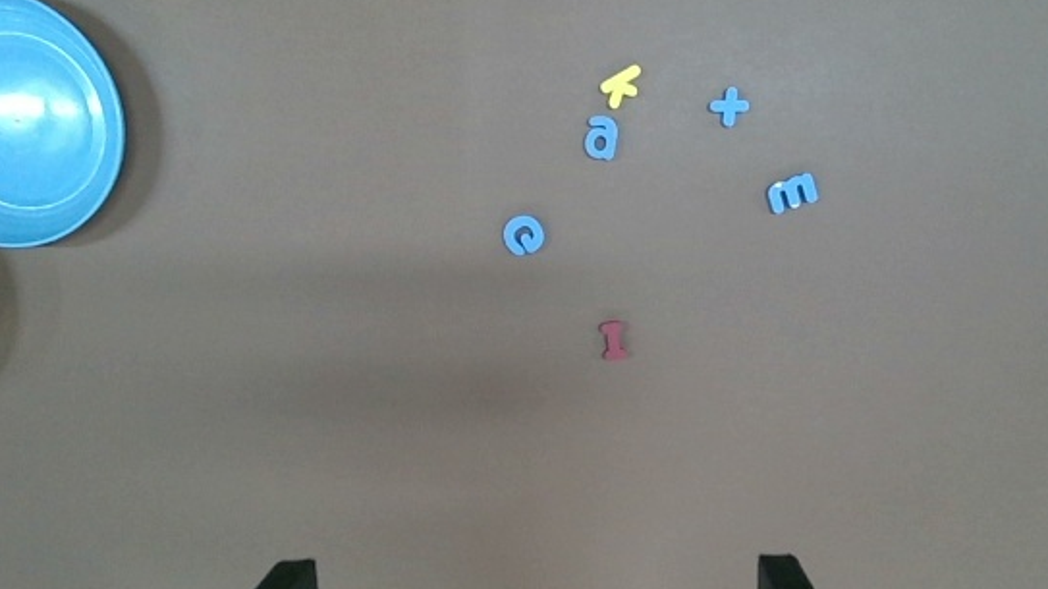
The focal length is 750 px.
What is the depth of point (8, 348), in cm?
63.9
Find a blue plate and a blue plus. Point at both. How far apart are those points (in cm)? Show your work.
Blue plate: at (45, 112), depth ≈ 59.5 cm
Blue plus: at (730, 107), depth ≈ 58.3 cm
Offset across the image ≈ 54.8 cm
Depth offset = 59.5 − 58.3 = 1.2 cm
Distance = √(offset across the image² + depth offset²) = √(54.8² + 1.2²) = 54.8 cm
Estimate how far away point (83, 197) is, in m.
0.598
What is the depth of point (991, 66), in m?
0.574
